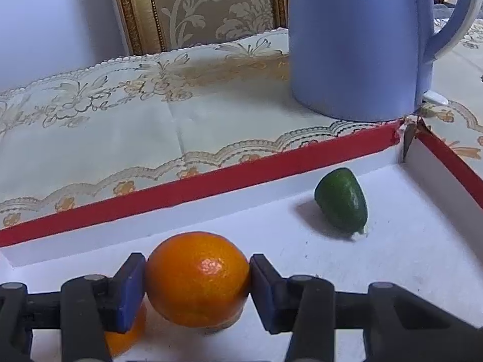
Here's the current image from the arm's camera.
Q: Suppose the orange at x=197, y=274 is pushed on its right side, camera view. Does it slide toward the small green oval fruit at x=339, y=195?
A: No.
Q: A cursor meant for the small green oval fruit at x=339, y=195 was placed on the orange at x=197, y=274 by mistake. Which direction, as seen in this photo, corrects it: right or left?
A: Right.
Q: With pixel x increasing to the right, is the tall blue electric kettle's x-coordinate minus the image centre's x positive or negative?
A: Positive.
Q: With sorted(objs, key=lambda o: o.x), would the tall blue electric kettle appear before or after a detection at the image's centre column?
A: After.
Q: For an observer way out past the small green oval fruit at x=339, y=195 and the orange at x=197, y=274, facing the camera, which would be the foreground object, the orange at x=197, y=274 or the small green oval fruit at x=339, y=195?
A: The small green oval fruit.
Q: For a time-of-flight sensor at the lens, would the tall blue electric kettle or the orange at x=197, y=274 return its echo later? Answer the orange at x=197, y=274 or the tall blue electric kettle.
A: The tall blue electric kettle.
